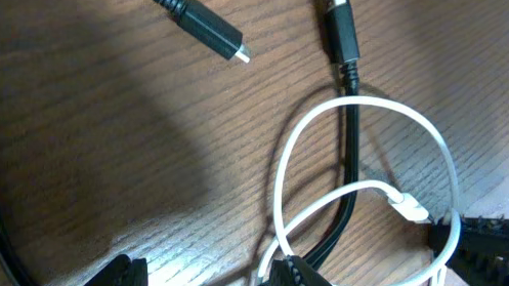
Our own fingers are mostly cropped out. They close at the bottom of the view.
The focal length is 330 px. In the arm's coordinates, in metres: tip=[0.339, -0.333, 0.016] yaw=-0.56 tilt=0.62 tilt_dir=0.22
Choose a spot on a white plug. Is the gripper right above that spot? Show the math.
White plug: pixel (409, 207)
Where the gripper would land: (175, 251)
Gap right in the picture ~ 0.120 m
Gap up in the picture ~ 0.008 m
Picture right, in the arm's axes = (cos(yaw), sin(yaw)) = (cos(-0.56), sin(-0.56)) = (0.847, -0.531)
Picture up, in the arm's axes = (-sin(yaw), cos(yaw)) = (0.531, 0.847)
Move = gap right * picture right + gap up * picture up = 0.120 * (0.847, -0.531) + 0.008 * (0.531, 0.847) = (0.106, -0.057) m
Goal = tip + move = (0.339, -0.333) + (0.106, -0.057) = (0.445, -0.390) m
Length of the move = sqrt(0.106**2 + (-0.057)**2) = 0.120 m
Lined up (within 0.02 m)? 0.120 >= 0.02, so no
